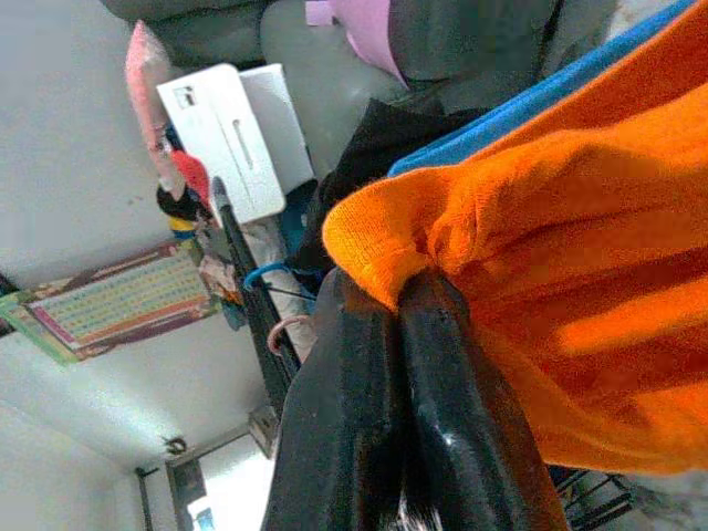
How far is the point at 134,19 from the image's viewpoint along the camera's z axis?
39.00 inches

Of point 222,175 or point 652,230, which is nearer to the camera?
point 652,230

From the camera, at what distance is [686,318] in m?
0.107

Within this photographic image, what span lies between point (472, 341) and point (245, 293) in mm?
497

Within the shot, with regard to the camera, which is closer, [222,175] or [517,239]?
[517,239]

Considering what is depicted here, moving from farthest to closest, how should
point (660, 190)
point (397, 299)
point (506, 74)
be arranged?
point (506, 74)
point (660, 190)
point (397, 299)

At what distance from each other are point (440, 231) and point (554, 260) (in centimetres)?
3.6

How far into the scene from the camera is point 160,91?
93.7 cm

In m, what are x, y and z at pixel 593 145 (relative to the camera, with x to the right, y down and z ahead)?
(0.043, -0.022, 0.081)

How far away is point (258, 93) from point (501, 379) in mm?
1051

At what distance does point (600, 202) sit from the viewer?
0.306 ft

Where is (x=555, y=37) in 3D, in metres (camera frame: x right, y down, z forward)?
(0.413, -0.478, 0.927)

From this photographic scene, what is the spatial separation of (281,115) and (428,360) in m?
1.062

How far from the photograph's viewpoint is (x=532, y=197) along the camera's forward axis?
8.7 cm

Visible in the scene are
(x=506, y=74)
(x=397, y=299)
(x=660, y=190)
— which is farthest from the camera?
(x=506, y=74)

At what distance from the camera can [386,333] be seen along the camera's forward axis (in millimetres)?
68

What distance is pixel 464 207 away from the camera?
8.0 cm

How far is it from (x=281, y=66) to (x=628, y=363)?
3.509ft

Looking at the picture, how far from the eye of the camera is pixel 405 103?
85.1cm

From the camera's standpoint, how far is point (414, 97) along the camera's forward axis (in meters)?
0.849

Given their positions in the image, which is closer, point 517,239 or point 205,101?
point 517,239

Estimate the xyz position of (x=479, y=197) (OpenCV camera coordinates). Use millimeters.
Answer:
(21, -12, 79)
